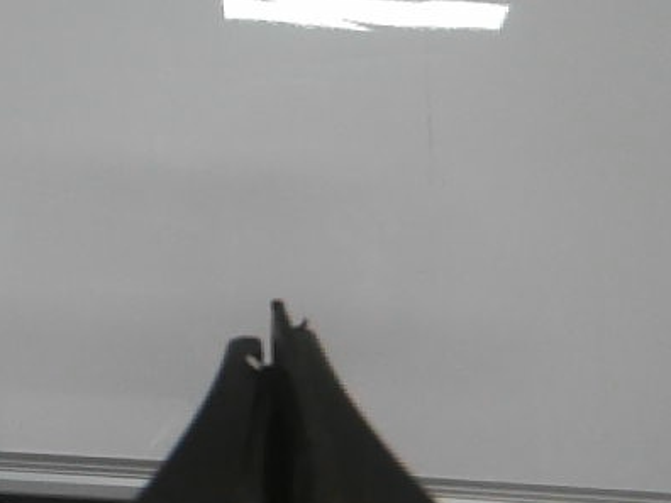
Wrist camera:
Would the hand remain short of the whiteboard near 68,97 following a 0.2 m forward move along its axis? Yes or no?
yes
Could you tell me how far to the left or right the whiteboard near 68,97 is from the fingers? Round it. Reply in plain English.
The left-right offset of the whiteboard near 68,97 with respect to the end effector is 0.09 m to the left.
